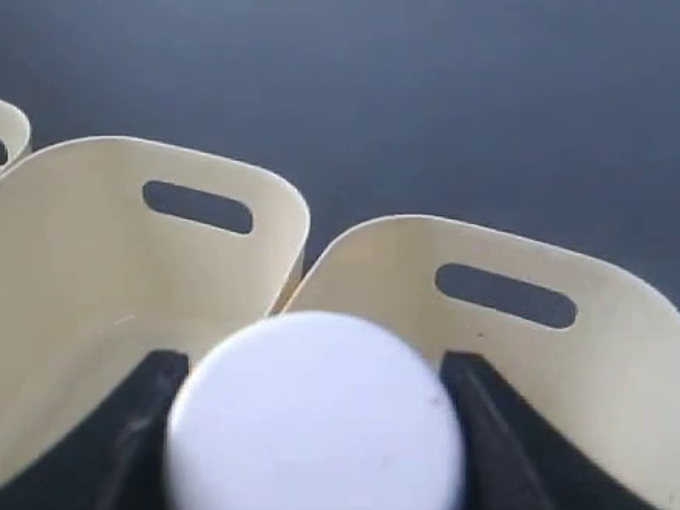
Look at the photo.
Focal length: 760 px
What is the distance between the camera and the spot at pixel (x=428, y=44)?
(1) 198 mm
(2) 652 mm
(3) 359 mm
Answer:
(2)
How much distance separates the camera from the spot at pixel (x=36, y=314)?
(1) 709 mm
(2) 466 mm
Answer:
(2)
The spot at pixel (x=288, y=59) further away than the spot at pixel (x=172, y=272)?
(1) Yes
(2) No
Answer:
(1)
